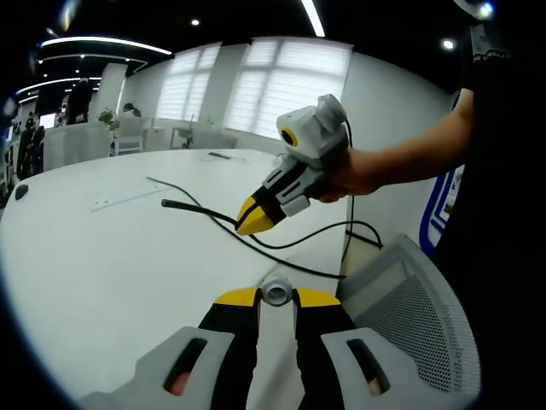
### What is the distance between the camera and the spot at pixel (273,253)? Tell me briefly.
Roughly 0.39 m.

### Which one is closer to the lens, the spot at pixel (194,103) or the spot at pixel (318,281), in this image? Tell me briefly.
the spot at pixel (318,281)

### How far into the scene is the spot at pixel (301,96), counting from the camera? Tell me briefly.
Roughly 2.26 m from the viewpoint.

### Depth reading at the spot at pixel (399,129)? Tell me briefly.
It's 1.77 m away.

